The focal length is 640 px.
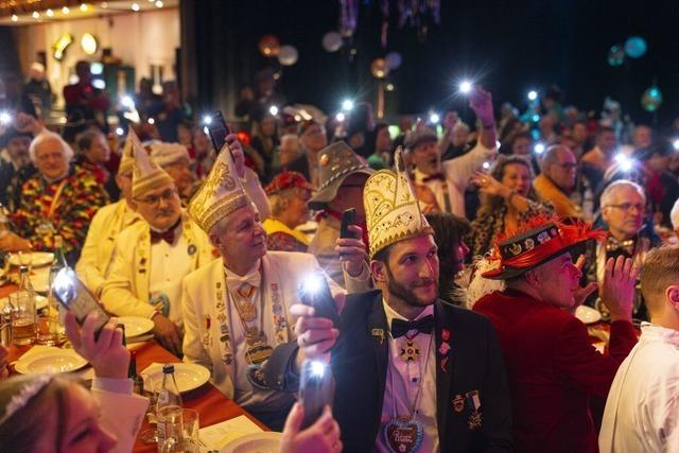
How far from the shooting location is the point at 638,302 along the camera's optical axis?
13.0ft

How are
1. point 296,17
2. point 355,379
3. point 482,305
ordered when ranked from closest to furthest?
point 355,379 → point 482,305 → point 296,17

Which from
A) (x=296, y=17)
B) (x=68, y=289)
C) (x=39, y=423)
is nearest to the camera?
(x=39, y=423)

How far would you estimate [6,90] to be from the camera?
1168 centimetres

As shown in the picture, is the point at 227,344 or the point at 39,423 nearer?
the point at 39,423

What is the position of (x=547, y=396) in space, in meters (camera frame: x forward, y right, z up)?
(2.59, 0.85, -0.69)

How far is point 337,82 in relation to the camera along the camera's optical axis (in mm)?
17438

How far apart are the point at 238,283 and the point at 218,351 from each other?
352 mm

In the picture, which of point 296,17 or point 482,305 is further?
point 296,17

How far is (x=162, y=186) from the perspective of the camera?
4.14 m

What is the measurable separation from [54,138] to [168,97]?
6089 millimetres

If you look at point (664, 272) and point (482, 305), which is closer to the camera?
point (664, 272)

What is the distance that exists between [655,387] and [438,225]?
133cm

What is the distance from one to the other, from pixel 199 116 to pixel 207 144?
17.6 feet

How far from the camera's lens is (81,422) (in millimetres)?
1452

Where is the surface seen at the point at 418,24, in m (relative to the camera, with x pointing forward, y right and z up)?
(17.38, 2.15, 5.49)

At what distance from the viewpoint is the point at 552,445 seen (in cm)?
257

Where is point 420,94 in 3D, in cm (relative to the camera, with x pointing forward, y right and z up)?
(1808, 230, 373)

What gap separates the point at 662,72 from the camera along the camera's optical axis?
1525cm

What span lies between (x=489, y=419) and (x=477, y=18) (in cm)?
1621

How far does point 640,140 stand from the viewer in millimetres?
8688

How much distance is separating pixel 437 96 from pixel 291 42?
4.40 metres

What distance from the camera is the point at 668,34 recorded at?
49.0 feet
